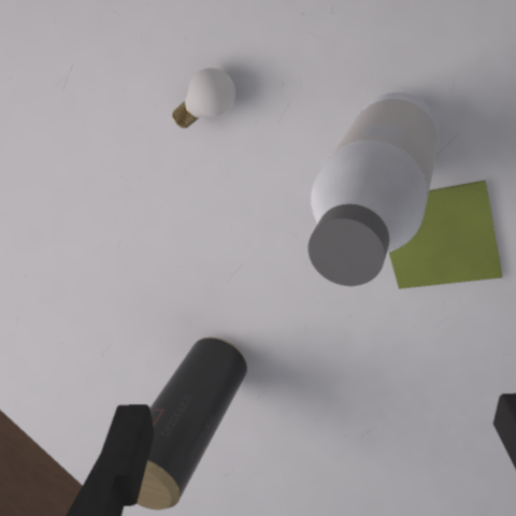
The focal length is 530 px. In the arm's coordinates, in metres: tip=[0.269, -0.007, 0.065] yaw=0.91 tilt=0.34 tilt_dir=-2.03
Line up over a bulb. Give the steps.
Bulb: at (205, 97)
Going straight down, the gripper lands at: (400, 182)
Offset right in the image ≈ -0.125 m
Offset up in the image ≈ 0.006 m
Image right, in the arm's axes = (cos(yaw), sin(yaw)) = (cos(0.91), sin(0.91)) = (0.614, 0.790)
Image up, in the arm's axes = (-sin(yaw), cos(yaw)) = (-0.790, 0.614)
Move = offset right · image right + offset up · image up = -0.125 · (0.614, 0.790) + 0.006 · (-0.790, 0.614) = (-0.081, -0.095) m
Goal = tip + move = (0.269, -0.007) + (-0.081, -0.095) = (0.188, -0.102) m
Length of the move = √((-0.081)² + (-0.095)²) = 0.125 m
Lined up before the move (within 0.02 m)? 0.125 ≥ 0.02, so no
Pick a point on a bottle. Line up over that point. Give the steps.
Bottle: at (373, 188)
Going straight down, the gripper lands at: (400, 182)
Offset right in the image ≈ -0.009 m
Offset up in the image ≈ 0.000 m
Image right, in the arm's axes = (cos(yaw), sin(yaw)) = (cos(0.91), sin(0.91)) = (0.614, 0.790)
Image up, in the arm's axes = (-sin(yaw), cos(yaw)) = (-0.790, 0.614)
Move = offset right · image right + offset up · image up = -0.009 · (0.614, 0.790) + 0.000 · (-0.790, 0.614) = (-0.006, -0.007) m
Goal = tip + move = (0.269, -0.007) + (-0.006, -0.007) = (0.263, -0.014) m
Length of the move = √((-0.006)² + (-0.007)²) = 0.009 m
Lined up before the move (within 0.02 m)? 0.009 < 0.02, so yes
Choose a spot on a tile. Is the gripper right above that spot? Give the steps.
Tile: at (450, 240)
Going straight down, the gripper lands at: (400, 182)
Offset right in the image ≈ 0.027 m
Offset up in the image ≈ -0.080 m
Image right, in the arm's axes = (cos(yaw), sin(yaw)) = (cos(0.91), sin(0.91)) = (0.614, 0.790)
Image up, in the arm's axes = (-sin(yaw), cos(yaw)) = (-0.790, 0.614)
Move = offset right · image right + offset up · image up = 0.027 · (0.614, 0.790) + (-0.080) · (-0.790, 0.614) = (0.080, -0.028) m
Goal = tip + move = (0.269, -0.007) + (0.080, -0.028) = (0.349, -0.035) m
Length of the move = √(0.080² + (-0.028)²) = 0.085 m
Lined up (within 0.02 m)? 0.085 ≥ 0.02, so no
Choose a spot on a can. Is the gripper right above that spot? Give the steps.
Can: at (189, 418)
Going straight down, the gripper lands at: (400, 182)
Offset right in the image ≈ -0.131 m
Offset up in the image ≈ -0.209 m
Image right, in the arm's axes = (cos(yaw), sin(yaw)) = (cos(0.91), sin(0.91)) = (0.614, 0.790)
Image up, in the arm's axes = (-sin(yaw), cos(yaw)) = (-0.790, 0.614)
Move = offset right · image right + offset up · image up = -0.131 · (0.614, 0.790) + (-0.209) · (-0.790, 0.614) = (0.085, -0.232) m
Goal = tip + move = (0.269, -0.007) + (0.085, -0.232) = (0.354, -0.239) m
Length of the move = √(0.085² + (-0.232)²) = 0.247 m
Lined up (within 0.02 m)? 0.247 ≥ 0.02, so no
